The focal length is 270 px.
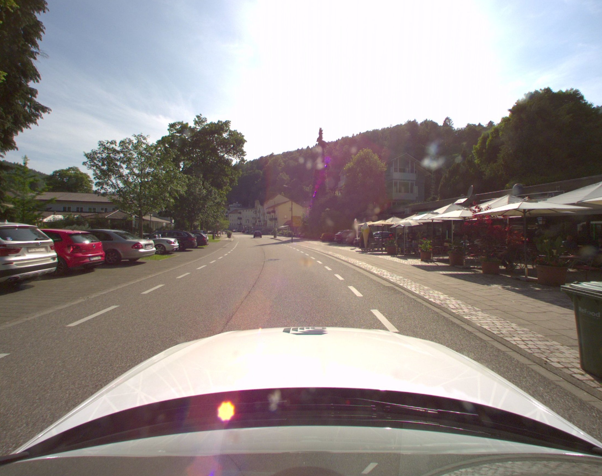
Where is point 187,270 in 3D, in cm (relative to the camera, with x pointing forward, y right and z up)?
(1038, -439, -121)

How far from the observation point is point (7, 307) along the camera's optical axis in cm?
527

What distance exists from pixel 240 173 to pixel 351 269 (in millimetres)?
37740

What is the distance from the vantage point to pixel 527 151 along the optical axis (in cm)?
2942

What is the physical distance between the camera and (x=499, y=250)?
10044mm

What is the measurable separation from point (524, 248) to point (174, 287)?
38.4 ft

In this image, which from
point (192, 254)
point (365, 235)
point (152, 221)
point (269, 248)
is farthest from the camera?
point (152, 221)

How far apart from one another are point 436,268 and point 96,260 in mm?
12321

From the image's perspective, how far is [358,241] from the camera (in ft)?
77.2

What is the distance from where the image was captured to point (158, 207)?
1602cm

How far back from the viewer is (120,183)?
15434 mm

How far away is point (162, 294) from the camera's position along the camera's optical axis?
20.8 feet

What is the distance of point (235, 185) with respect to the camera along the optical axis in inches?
1654

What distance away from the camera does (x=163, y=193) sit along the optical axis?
13729 millimetres

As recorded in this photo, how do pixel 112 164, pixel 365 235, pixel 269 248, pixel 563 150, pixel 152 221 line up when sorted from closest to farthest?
pixel 112 164 → pixel 365 235 → pixel 269 248 → pixel 563 150 → pixel 152 221

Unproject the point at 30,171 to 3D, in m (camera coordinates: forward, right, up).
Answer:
(24.27, -24.93, 6.03)

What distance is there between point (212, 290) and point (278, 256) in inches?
361

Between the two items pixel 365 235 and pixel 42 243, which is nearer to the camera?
pixel 42 243

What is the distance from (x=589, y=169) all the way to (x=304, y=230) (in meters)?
40.9

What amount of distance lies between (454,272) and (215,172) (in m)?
39.1

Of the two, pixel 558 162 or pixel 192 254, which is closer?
pixel 192 254

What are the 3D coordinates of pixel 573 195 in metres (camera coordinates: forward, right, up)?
(8.26, 8.54, 1.33)

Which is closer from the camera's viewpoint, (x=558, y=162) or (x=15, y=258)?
(x=15, y=258)
